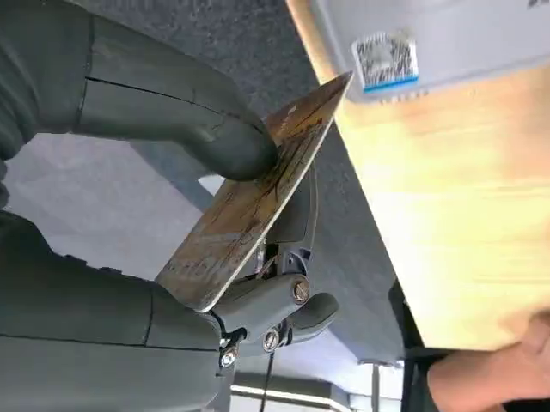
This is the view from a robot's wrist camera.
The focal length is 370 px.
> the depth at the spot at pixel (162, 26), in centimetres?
About 107 centimetres.
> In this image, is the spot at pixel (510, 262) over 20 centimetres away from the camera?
yes
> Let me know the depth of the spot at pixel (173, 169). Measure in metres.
Approximately 1.65 metres.
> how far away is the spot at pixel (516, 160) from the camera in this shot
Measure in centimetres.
It's about 22 centimetres away.
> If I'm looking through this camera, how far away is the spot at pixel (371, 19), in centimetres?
13 centimetres, roughly.
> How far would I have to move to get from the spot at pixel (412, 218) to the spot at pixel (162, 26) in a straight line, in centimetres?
104 centimetres
